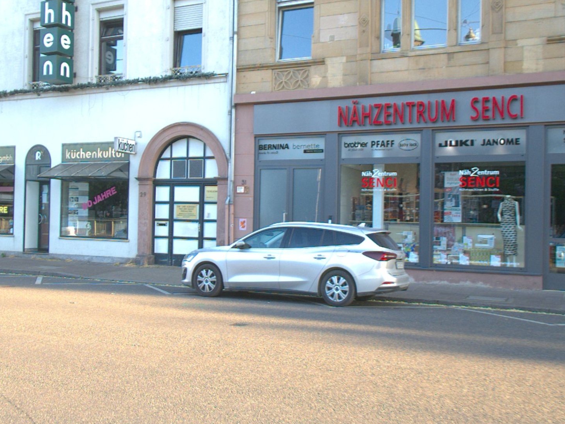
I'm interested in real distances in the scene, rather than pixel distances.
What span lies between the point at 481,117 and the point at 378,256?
17.4 feet

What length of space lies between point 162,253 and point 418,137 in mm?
8105

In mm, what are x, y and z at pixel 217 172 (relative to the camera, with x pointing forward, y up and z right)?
(17957, 1076, -1855)

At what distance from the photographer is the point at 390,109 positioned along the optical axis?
15.5 m

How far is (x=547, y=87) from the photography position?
14.1 meters

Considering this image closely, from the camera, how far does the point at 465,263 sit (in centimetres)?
1484

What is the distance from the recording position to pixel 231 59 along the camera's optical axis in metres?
17.4

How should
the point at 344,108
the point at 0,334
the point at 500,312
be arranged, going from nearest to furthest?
the point at 0,334 < the point at 500,312 < the point at 344,108

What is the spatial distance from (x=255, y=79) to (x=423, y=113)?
472 centimetres

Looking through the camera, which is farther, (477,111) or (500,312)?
(477,111)

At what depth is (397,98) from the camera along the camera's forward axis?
15.5 meters

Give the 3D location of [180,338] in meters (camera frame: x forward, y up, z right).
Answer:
(7.72, -1.48, -1.25)

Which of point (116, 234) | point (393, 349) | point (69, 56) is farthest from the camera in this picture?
point (116, 234)

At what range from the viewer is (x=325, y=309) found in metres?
10.8

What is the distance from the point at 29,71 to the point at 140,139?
5208mm

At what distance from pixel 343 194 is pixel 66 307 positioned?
28.7 ft

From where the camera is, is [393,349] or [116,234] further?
[116,234]

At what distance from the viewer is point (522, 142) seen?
47.3ft

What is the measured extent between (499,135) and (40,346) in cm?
1126

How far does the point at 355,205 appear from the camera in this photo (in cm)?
1829

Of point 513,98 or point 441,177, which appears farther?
point 441,177

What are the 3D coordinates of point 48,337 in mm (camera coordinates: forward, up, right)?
(7623, -1449, -2850)

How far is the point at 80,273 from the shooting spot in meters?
16.8
